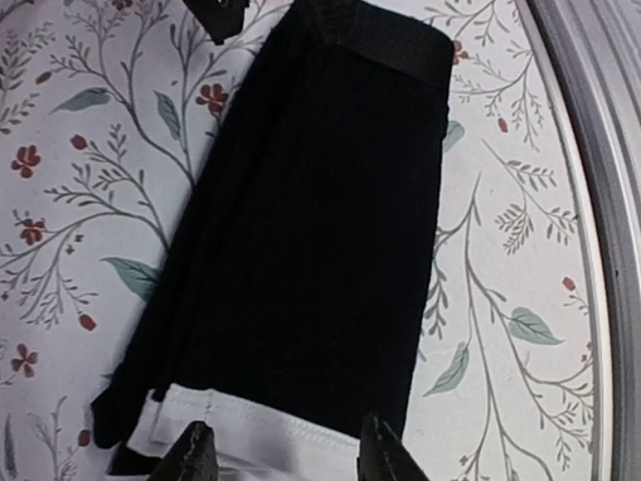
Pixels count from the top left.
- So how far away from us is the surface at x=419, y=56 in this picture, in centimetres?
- 17.8 centimetres, roughly.
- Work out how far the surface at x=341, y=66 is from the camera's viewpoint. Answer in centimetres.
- Around 17.2 centimetres.
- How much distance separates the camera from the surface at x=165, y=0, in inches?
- It's 7.8 inches away.
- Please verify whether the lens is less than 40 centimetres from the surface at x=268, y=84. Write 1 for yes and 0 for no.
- 1
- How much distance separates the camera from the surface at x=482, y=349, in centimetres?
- The camera is 17.8 centimetres from the surface at x=482, y=349.
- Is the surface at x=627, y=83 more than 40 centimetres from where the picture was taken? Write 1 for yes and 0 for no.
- 0
